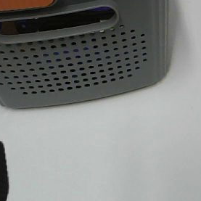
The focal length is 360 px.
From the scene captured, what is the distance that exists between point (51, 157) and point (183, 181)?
147 millimetres

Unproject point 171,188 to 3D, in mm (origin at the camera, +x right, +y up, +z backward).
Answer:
(72, -90, -366)

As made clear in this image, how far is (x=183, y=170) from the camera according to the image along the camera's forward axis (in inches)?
14.71

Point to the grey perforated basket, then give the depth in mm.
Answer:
[77,58], 377 mm

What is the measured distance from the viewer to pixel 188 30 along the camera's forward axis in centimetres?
48.9

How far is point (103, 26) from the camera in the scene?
33.9cm

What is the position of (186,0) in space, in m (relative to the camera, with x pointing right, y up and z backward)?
(0.130, 0.153, -0.527)

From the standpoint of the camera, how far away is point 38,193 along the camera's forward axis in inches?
15.44

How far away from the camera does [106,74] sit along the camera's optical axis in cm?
40.3

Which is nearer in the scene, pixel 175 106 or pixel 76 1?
pixel 76 1

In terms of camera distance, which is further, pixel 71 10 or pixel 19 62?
pixel 19 62

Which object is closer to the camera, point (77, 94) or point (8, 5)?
point (8, 5)

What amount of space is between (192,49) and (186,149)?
15.1 cm

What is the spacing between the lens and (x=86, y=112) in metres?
0.439

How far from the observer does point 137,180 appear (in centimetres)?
37.9

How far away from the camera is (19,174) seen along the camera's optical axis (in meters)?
0.409

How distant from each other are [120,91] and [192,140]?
0.105 metres

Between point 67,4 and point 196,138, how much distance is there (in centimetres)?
19.9
